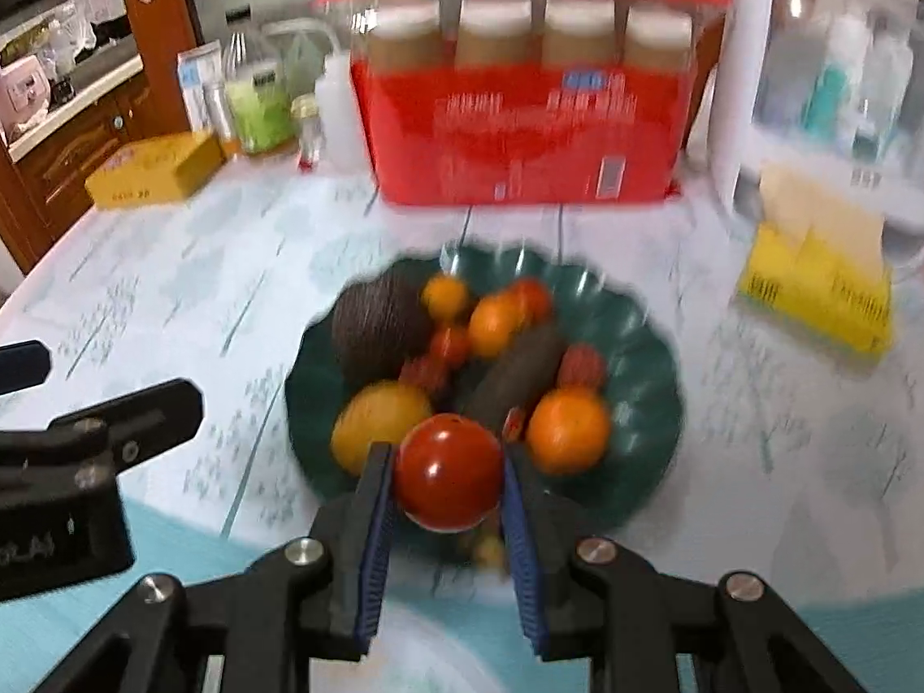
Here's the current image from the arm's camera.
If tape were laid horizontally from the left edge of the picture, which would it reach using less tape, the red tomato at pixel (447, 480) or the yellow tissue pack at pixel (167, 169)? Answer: the yellow tissue pack
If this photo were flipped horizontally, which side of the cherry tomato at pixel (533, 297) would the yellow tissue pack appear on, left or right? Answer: right
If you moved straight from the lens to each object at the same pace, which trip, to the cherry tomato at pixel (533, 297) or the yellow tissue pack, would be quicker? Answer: the cherry tomato
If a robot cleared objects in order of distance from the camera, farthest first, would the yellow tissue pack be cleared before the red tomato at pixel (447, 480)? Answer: yes
